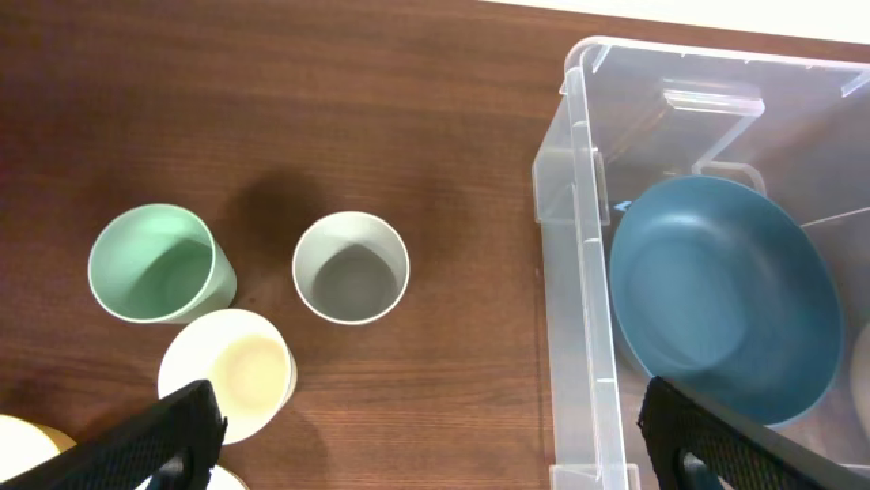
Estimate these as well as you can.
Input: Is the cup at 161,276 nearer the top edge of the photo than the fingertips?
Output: Yes.
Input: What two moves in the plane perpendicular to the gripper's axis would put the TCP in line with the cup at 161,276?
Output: 21.6 centimeters to the left, then 10.2 centimeters down.
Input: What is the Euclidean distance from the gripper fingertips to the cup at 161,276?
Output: About 33.0 centimeters.
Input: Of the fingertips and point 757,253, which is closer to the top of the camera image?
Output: Point 757,253.
